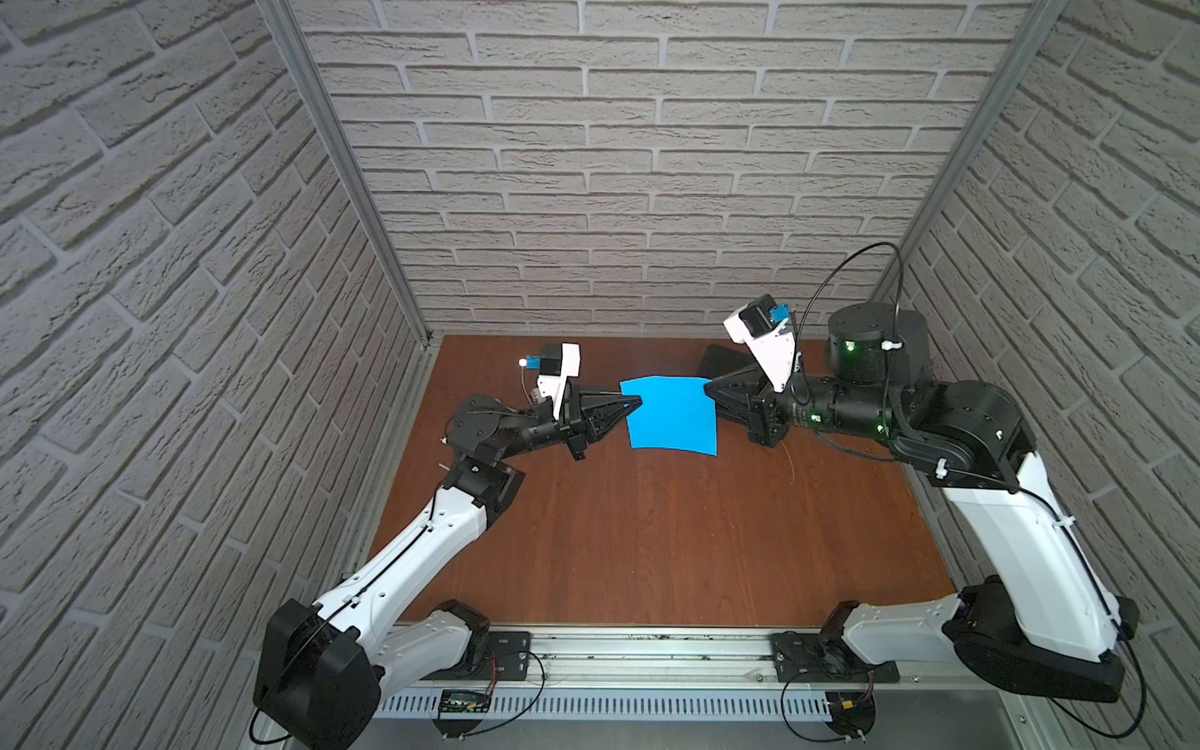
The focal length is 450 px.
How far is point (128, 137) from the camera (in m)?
0.493
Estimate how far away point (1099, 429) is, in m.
0.629
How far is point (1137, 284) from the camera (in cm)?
57.8
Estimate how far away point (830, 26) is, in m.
0.732
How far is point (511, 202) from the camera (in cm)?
96.9
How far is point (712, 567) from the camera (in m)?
0.857
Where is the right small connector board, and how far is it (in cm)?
(852, 712), 70.6 cm
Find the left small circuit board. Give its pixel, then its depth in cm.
(465, 701), 73.8 cm
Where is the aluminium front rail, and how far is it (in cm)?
(564, 657), 77.1 cm
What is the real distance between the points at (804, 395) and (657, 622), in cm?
55.2
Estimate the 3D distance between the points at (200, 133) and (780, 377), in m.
0.784
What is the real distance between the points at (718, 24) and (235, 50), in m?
0.721
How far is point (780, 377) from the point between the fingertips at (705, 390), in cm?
10.4
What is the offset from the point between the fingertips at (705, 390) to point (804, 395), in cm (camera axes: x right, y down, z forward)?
7.6, 0.3, -10.6
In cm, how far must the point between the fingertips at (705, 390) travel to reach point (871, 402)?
18.8
